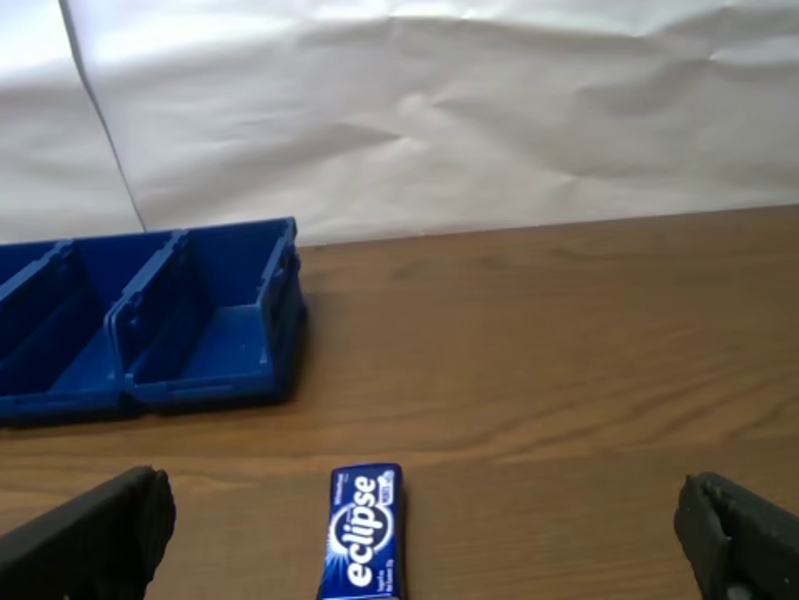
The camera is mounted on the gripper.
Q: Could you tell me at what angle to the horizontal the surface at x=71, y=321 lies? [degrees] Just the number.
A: 88
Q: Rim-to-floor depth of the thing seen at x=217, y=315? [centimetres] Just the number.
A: 8
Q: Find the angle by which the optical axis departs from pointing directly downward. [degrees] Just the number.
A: 60
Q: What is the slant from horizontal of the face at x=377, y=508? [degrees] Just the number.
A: 4
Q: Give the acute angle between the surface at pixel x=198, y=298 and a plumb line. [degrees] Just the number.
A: 1
